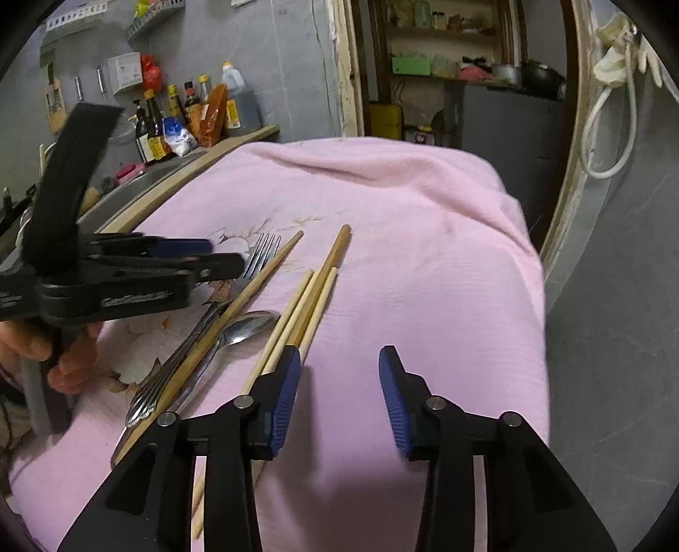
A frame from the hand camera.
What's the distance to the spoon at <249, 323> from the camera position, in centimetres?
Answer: 16 centimetres.
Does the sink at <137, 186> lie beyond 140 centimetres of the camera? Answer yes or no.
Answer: No.
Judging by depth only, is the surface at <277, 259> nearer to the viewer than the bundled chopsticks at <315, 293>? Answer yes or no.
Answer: No.
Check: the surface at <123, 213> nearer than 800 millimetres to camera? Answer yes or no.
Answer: Yes.
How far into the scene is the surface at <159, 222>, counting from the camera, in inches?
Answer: 12 inches.
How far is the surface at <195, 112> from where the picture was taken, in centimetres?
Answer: 67 centimetres.
